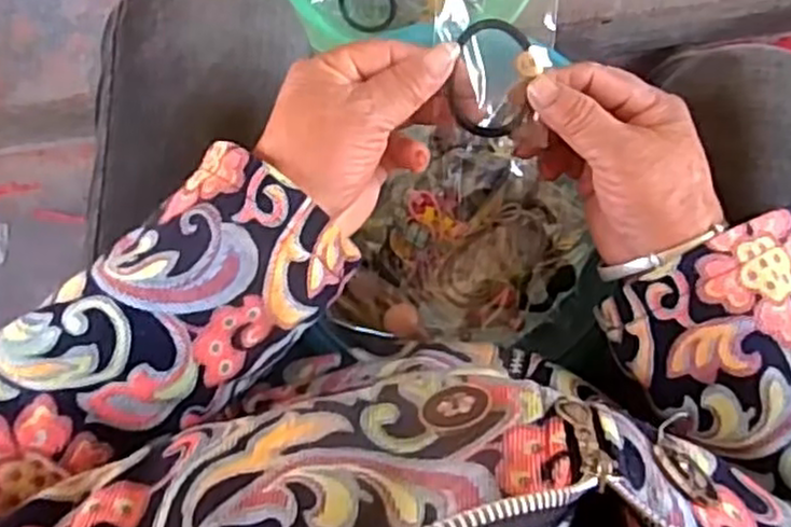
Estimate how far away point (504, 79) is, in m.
0.365
